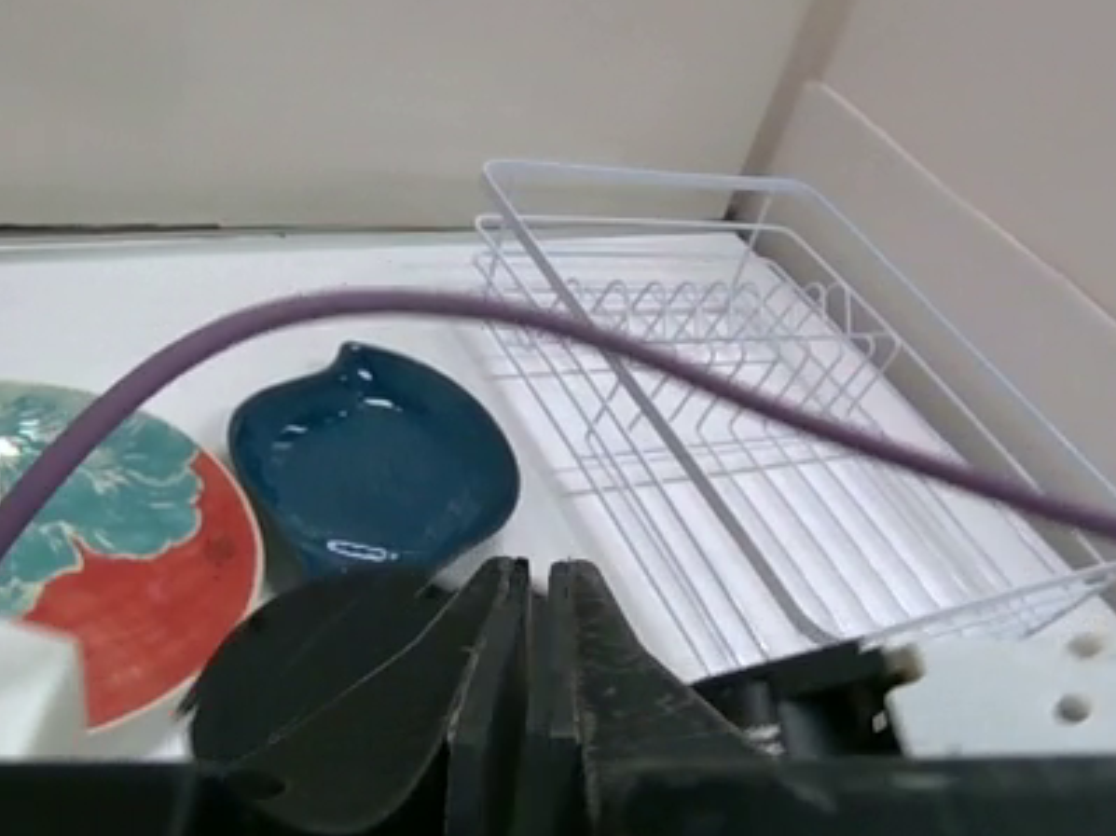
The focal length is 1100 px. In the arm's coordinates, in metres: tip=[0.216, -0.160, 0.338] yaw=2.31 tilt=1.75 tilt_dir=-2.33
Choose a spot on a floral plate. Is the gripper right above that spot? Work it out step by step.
Floral plate: at (138, 560)
Going straight down, the gripper lands: below the picture
Error right in the picture ≈ -0.104 m
Error up in the picture ≈ 0.263 m
Picture right, in the arm's axes = (cos(yaw), sin(yaw)) = (cos(2.31), sin(2.31)) = (-0.674, 0.739)
Picture up, in the arm's axes = (-sin(yaw), cos(yaw)) = (-0.739, -0.674)
Move = error right × picture right + error up × picture up = -0.104 × (-0.674, 0.739) + 0.263 × (-0.739, -0.674) = (-0.124, -0.254) m
Target = tip + move = (0.216, -0.160) + (-0.124, -0.254) = (0.092, -0.414) m
Length of the move = √((-0.124)² + (-0.254)²) = 0.283 m
Lined up (within 0.02 m)? 0.283 ≥ 0.02, so no
